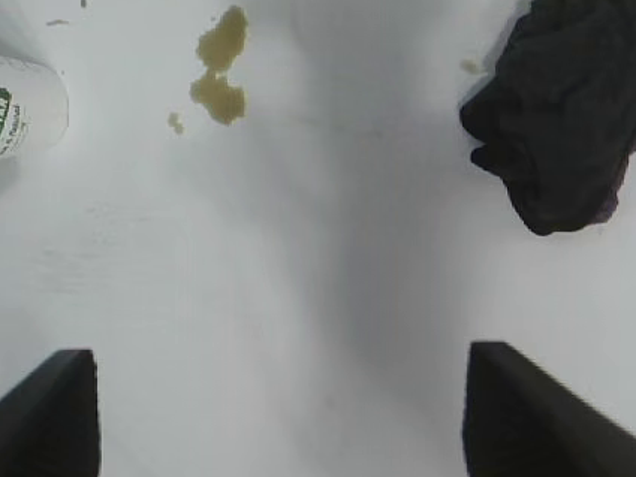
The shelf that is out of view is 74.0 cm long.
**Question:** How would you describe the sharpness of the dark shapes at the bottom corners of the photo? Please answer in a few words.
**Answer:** Blurry and out of focus.

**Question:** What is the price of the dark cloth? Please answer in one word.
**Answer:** Unknown.

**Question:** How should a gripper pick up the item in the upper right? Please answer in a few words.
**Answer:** Pinch a raised fold, then lift.

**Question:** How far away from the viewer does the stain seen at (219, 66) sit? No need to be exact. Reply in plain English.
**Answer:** The stain seen at (219, 66) appears at a camera distance of 407 millimeters.

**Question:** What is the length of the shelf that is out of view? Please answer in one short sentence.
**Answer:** The shelf is 74.0 cm long.

